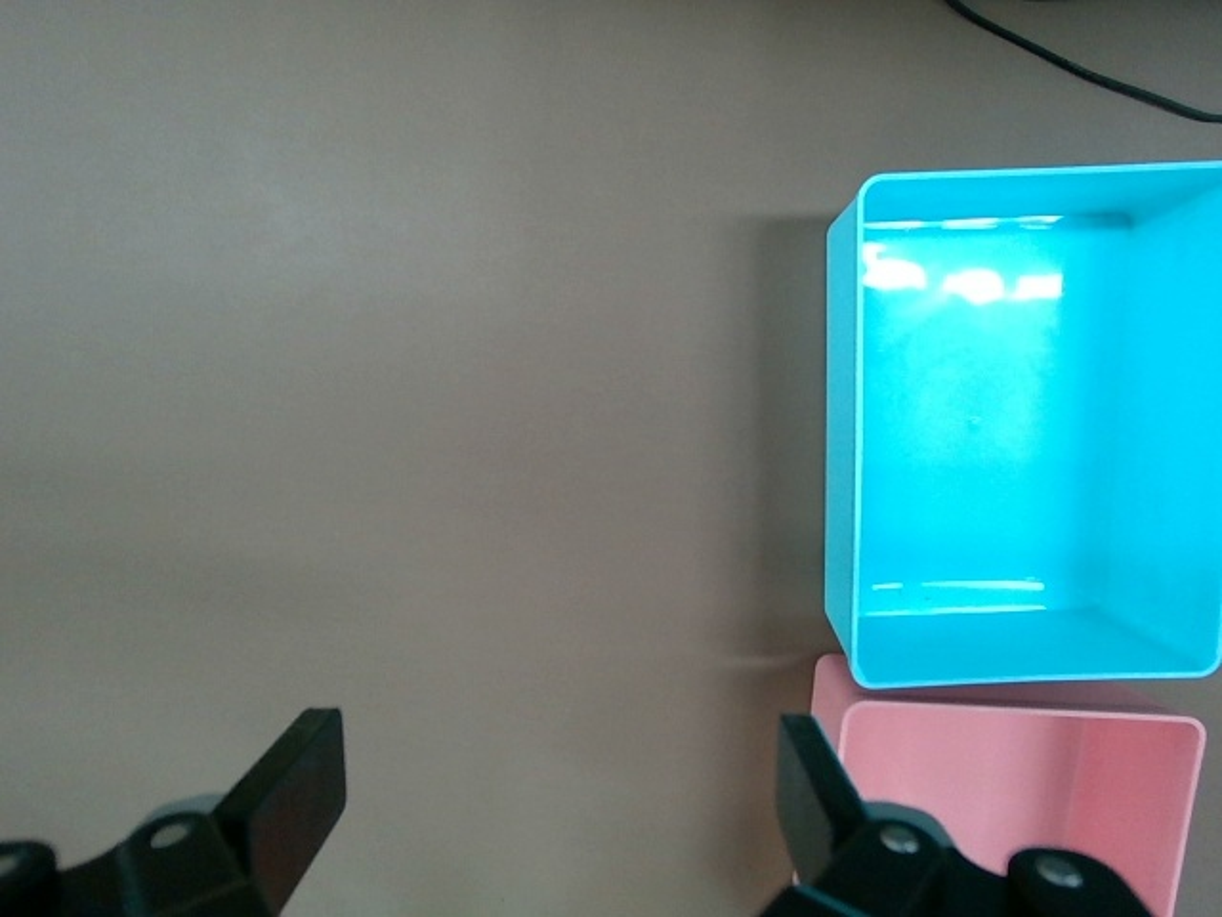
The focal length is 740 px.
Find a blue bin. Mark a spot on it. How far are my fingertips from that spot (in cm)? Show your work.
Where the fingertips would meet: at (567, 730), depth ≈ 16.4 cm
Blue bin: at (1024, 316), depth ≈ 53.3 cm
Forward = object depth - fingertip depth = 53.3 - 16.4 = 36.9 cm
Right of the fingertips ≈ 30.8 cm
Down from the fingertips ≈ -16.5 cm
Total distance = √(forward² + right² + down²) = √(36.9² + 30.8² + (-16.5)²) = 50.8 cm
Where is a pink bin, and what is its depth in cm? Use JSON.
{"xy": [1079, 765], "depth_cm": 57.9}
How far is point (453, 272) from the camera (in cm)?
53.2
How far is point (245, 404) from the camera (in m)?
0.546
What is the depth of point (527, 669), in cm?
57.5
